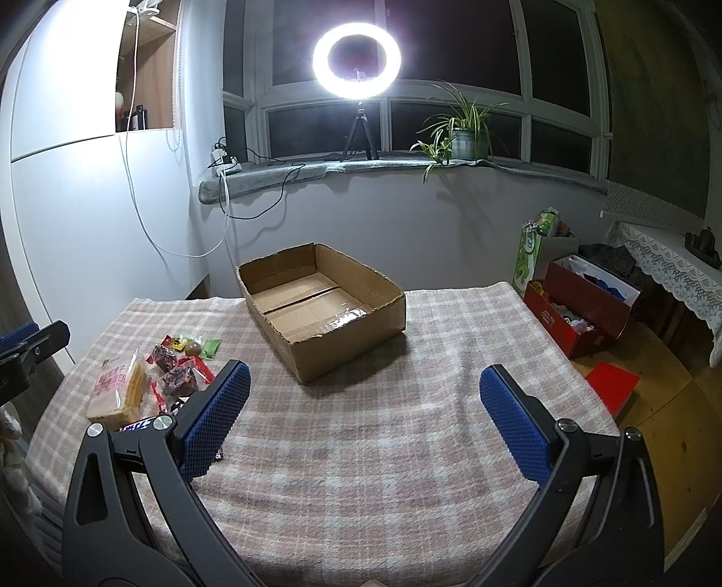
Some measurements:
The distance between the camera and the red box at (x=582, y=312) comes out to 60.5 cm.
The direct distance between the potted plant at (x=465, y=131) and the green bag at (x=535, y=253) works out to 44.2 cm.
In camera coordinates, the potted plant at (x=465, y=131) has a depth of 66.4 cm.
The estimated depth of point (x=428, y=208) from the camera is 80.4 cm.
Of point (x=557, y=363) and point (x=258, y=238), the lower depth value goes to point (x=557, y=363).
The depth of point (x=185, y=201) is 71.9 cm.
